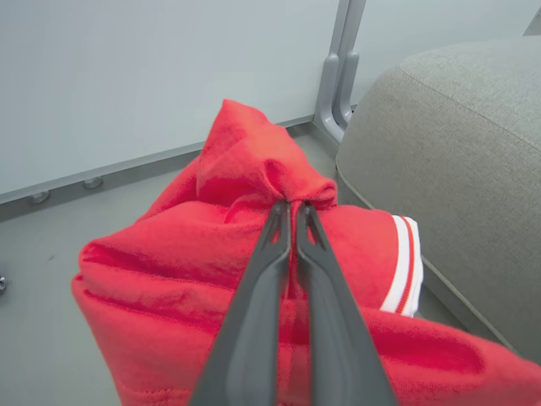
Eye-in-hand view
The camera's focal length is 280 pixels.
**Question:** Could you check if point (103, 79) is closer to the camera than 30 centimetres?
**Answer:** no

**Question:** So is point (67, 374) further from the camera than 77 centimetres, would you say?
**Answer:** no

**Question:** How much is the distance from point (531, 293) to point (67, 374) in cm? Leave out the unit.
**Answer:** 60.9

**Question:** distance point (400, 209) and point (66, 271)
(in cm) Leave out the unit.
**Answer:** 57.0

